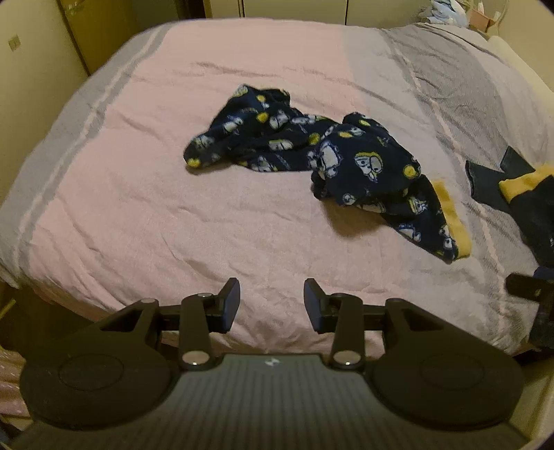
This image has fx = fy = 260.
What's the distance from my viewpoint to the bed at <145, 222>?
(a) 50.2 cm (b) 26.9 cm
(a)

What's the distance from my viewpoint to the spot at pixel <121, 113>?
(a) 67.4 cm (b) 127.7 cm (c) 242.0 cm
(a)

What's the distance from my viewpoint to the spot at pixel <172, 247>?
(a) 46.9 cm (b) 10.2 cm (c) 21.9 cm
(a)

